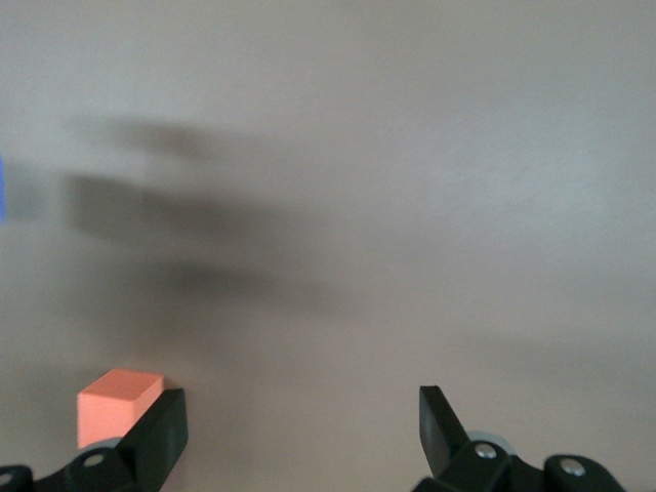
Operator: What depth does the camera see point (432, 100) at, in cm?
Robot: The depth is 38.4 cm.
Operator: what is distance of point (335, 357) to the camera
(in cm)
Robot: Approximately 43.3 cm.
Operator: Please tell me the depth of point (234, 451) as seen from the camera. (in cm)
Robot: 46.0 cm from the camera.
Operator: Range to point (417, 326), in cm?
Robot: Point (417, 326) sits about 41.9 cm away.
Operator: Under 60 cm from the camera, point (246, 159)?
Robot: Yes.
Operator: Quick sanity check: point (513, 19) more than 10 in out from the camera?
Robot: Yes.
